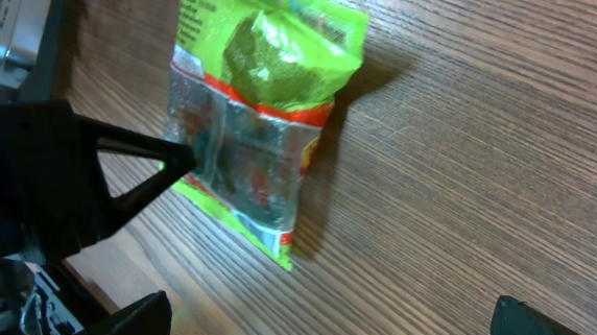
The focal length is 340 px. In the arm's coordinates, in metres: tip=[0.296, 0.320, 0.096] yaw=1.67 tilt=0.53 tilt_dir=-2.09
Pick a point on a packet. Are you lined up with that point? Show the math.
Packet: pixel (267, 52)
Where the gripper would land: (413, 226)
Offset right in the picture ≈ -0.072 m
Offset up in the picture ≈ 0.094 m
Picture right, in the arm's axes = (cos(yaw), sin(yaw)) = (cos(1.67), sin(1.67)) = (-0.099, 0.995)
Picture up, in the arm's axes = (-sin(yaw), cos(yaw)) = (-0.995, -0.099)
Move = offset right × picture right + offset up × picture up = -0.072 × (-0.099, 0.995) + 0.094 × (-0.995, -0.099) = (-0.086, -0.081) m
Target = tip + move = (0.296, 0.320) + (-0.086, -0.081) = (0.210, 0.239) m
Distance to move = √((-0.086)² + (-0.081)²) = 0.118 m
Lined up (within 0.02 m)? 0.118 ≥ 0.02, so no
